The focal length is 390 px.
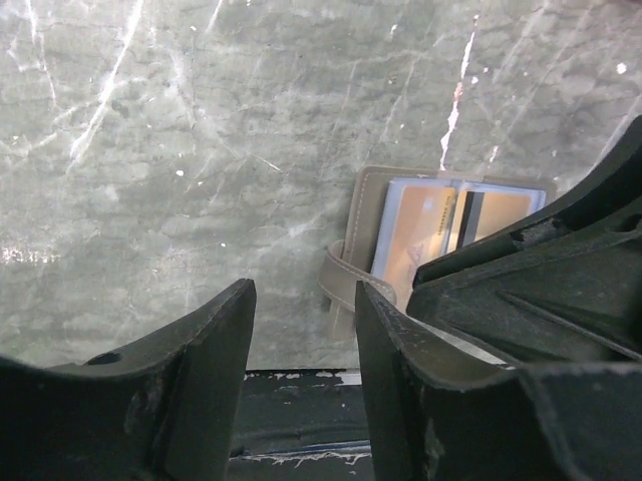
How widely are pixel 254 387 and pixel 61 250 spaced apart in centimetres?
13.6

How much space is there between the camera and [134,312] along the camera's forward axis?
21.5 centimetres

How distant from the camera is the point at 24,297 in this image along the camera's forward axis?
0.648 feet

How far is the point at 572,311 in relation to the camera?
0.467 ft

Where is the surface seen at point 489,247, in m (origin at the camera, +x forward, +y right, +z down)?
(0.174, 0.075, 0.002)

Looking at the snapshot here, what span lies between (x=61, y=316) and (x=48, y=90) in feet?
0.37

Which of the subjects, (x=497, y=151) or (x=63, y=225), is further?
(x=497, y=151)

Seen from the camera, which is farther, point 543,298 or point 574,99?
point 574,99

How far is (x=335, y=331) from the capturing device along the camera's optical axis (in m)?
0.25

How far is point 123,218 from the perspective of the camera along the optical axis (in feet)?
0.65

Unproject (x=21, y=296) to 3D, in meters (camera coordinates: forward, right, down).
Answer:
(0.197, -0.151, 0.027)

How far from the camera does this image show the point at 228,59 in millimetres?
190

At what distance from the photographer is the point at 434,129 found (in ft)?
0.76

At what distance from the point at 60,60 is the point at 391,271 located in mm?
200

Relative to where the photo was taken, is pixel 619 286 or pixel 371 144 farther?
pixel 371 144

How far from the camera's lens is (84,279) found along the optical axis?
203mm

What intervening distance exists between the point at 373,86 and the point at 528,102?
0.10 meters

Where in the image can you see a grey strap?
[340, 286]
